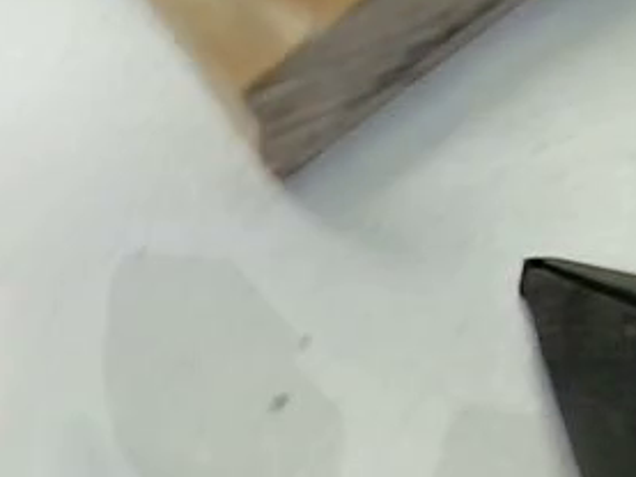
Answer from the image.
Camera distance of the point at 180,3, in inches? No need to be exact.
4in
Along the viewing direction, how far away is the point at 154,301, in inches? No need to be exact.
5in
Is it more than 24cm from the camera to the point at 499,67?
no
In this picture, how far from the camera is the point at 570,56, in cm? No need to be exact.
12cm
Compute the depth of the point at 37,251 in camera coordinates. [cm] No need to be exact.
13cm
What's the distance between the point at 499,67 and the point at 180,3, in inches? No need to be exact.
2in
